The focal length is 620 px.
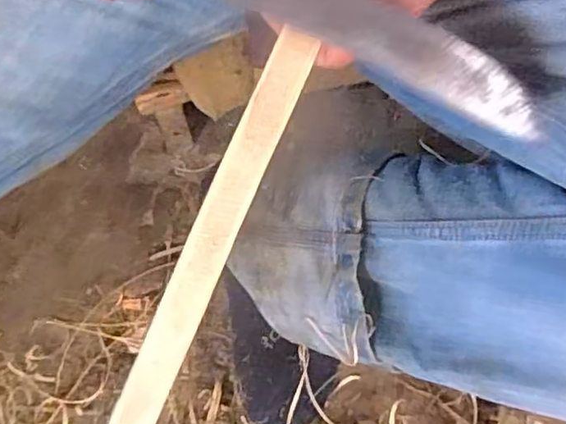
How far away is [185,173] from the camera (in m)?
0.57

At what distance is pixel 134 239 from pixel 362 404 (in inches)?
9.58

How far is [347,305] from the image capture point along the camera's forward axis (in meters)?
0.40

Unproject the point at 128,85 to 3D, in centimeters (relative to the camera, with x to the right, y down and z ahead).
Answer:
(-9.7, -8.0, 39.0)

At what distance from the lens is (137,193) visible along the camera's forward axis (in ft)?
1.86

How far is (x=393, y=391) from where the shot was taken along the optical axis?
0.52 m

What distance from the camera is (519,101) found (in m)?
0.26

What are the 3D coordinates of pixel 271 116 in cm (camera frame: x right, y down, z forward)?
(-0.6, -4.7, 30.2)

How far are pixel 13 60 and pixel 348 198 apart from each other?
0.733 ft

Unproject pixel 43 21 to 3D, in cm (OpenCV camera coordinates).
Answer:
(-14.4, -11.6, 37.3)

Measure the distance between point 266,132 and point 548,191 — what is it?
148 mm

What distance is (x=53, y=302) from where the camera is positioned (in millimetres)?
546

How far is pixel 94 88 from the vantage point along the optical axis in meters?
0.39

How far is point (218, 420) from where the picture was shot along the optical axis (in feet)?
1.67

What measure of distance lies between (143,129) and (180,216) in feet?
0.30

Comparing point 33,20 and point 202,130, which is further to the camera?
point 202,130

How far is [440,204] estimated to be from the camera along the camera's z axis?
0.35m

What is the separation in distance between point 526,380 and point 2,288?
43.2 centimetres

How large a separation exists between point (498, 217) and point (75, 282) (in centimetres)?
37.4
